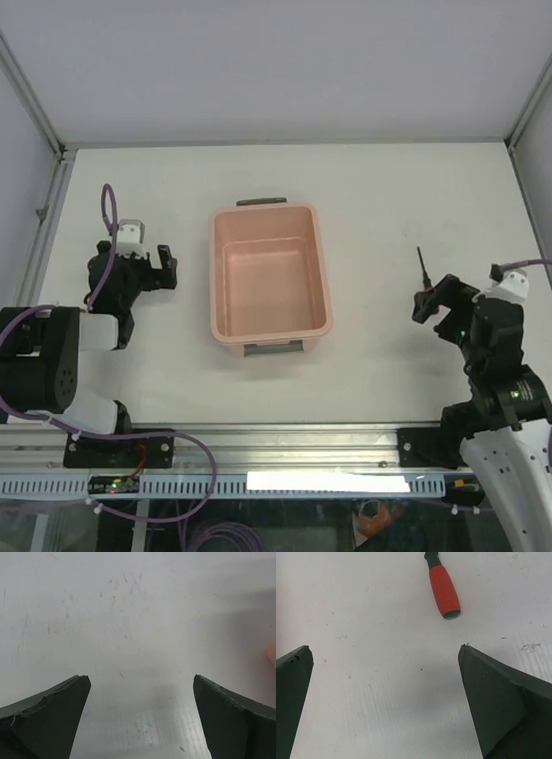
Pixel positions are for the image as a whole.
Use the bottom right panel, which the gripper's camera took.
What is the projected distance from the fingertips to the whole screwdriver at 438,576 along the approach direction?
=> 4.8 in
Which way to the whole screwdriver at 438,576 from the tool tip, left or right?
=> right
